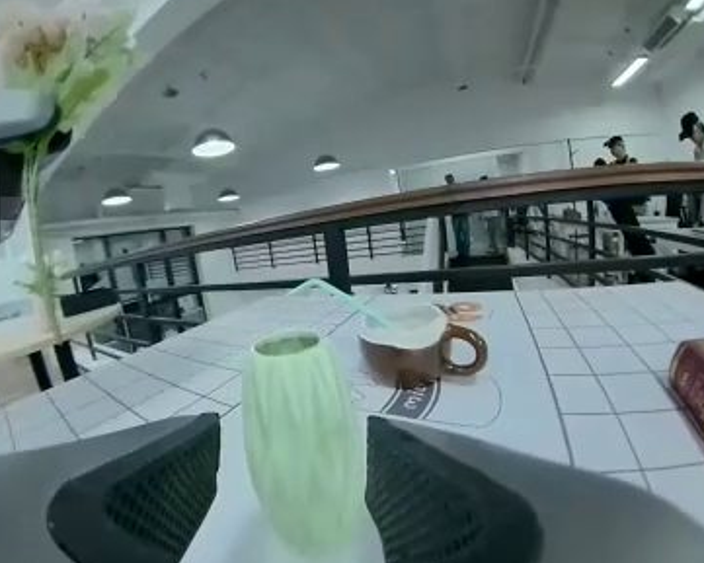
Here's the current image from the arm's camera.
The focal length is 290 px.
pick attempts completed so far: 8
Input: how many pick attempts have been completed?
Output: 8 pick attempts
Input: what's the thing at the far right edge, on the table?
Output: it's a dark red object with a boxy, book-like look, only partly in view.
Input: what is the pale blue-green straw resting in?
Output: the brown mug
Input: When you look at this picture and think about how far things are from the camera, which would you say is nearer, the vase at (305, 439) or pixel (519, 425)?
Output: The vase at (305, 439)
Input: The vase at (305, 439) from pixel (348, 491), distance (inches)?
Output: About 1.6 inches
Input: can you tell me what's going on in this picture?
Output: a gripper is positioned around a light green vase on a white table with a mug nearby, in a big indoor space with railings and a few people in the background.
